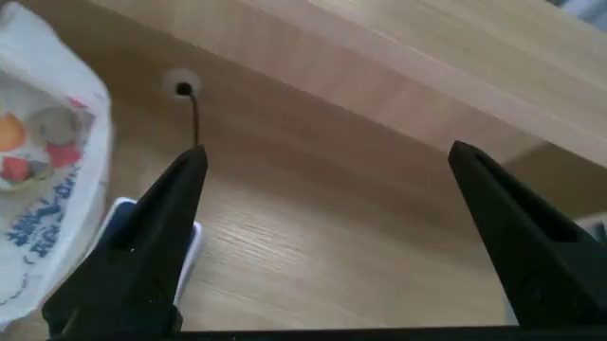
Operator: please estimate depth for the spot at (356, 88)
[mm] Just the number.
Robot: 506
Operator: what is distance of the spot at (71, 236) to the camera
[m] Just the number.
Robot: 0.273
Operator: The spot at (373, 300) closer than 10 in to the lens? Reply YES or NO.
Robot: NO
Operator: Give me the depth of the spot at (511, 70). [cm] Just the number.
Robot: 27.7
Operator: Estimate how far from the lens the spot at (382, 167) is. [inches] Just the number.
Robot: 20.8
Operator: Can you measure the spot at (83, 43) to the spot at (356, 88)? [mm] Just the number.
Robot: 420
